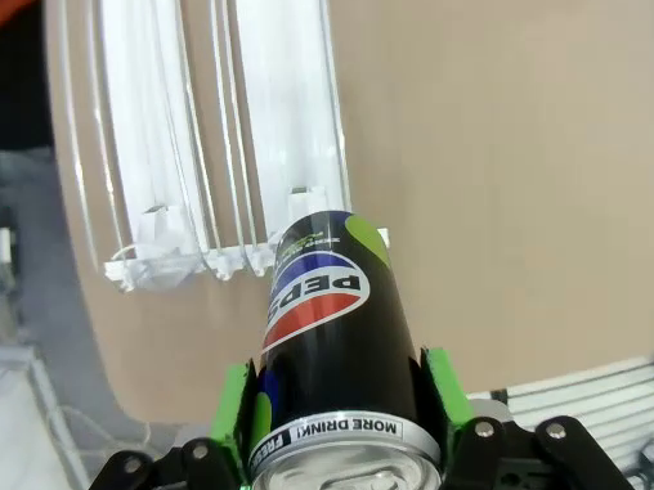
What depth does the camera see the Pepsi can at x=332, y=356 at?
12.3cm
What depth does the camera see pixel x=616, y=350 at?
42.1cm
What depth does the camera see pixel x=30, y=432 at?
132.9cm
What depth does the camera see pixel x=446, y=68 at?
35.4cm
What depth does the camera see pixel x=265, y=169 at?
36.7cm
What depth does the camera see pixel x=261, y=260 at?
38.4cm
